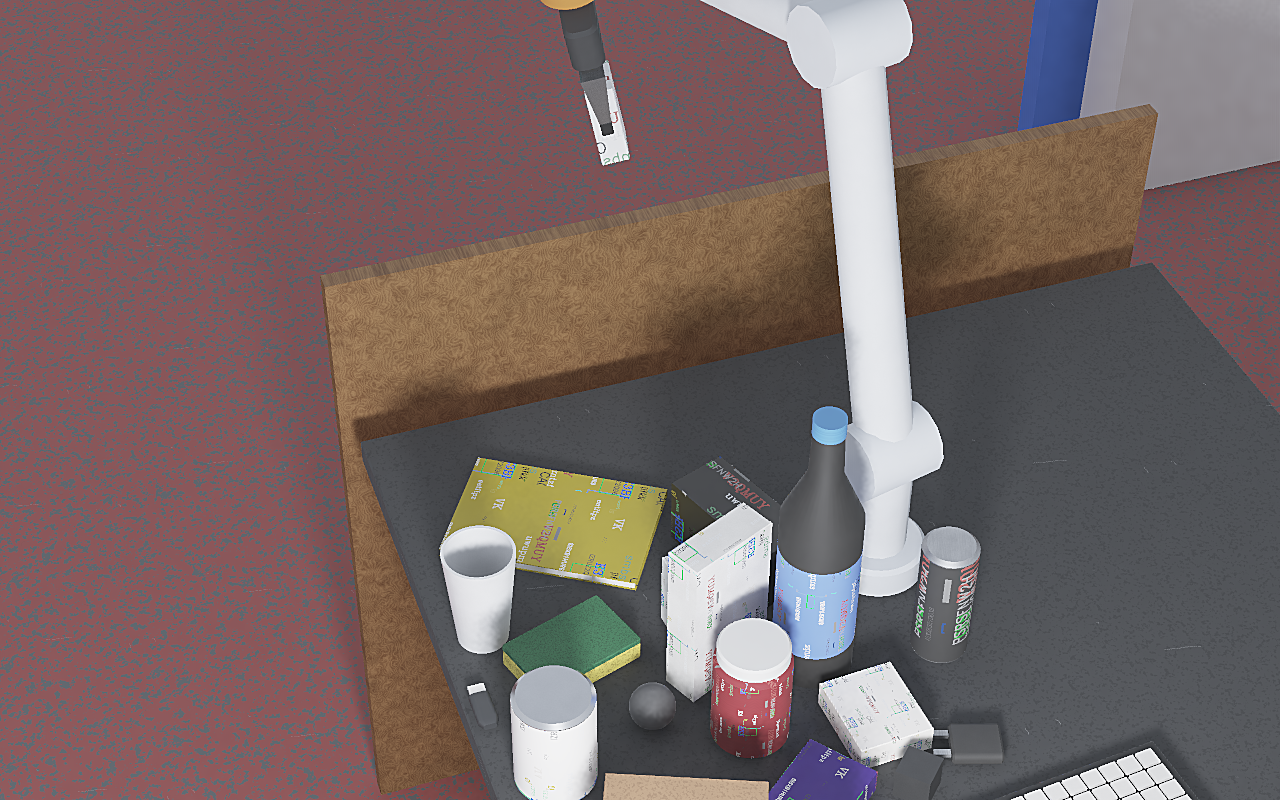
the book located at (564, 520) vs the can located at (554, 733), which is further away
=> the book
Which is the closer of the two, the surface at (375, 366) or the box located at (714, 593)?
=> the box located at (714, 593)
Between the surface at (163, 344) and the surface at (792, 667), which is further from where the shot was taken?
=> the surface at (163, 344)
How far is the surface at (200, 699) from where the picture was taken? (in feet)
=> roughly 9.6 ft
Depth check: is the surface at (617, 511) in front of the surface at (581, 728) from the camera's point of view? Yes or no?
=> no
